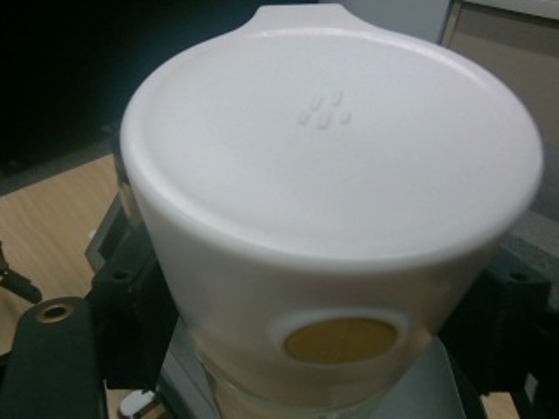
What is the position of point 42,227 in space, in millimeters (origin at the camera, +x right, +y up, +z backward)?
(-295, -23, -460)

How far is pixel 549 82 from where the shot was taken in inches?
45.66

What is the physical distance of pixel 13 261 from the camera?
0.418m

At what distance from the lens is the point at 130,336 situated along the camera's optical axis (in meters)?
0.072

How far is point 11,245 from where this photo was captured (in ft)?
1.428

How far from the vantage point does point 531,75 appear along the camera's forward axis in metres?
1.162

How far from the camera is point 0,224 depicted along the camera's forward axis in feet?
1.509

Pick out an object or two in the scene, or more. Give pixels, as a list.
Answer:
- white lid (332, 149)

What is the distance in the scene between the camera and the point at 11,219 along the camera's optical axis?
0.468m

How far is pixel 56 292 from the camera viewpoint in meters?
0.390

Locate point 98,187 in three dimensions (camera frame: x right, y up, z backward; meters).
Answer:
(-0.256, 0.031, -0.527)
